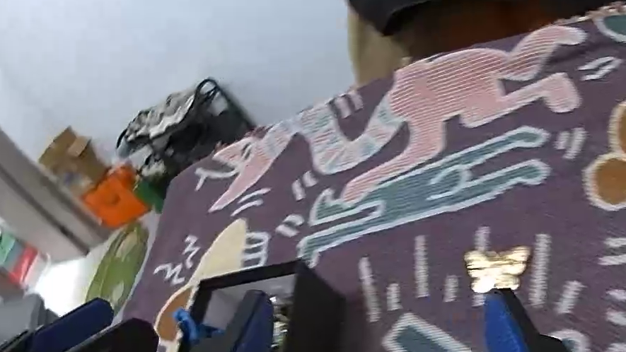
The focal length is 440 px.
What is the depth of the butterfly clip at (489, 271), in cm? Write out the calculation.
Physical size ~ 4.1 cm
Edges: (466, 273), (526, 268)
Apparent size = sqrt((526 - 466)**2 + (273 - 268)**2) = 60 px
Distance from the camera = focal length * physical size / apparent size = 440 * 4.1 / 60 = 30.1 cm
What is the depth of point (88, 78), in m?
1.846
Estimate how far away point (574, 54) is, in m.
0.378
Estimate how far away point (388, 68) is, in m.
0.623
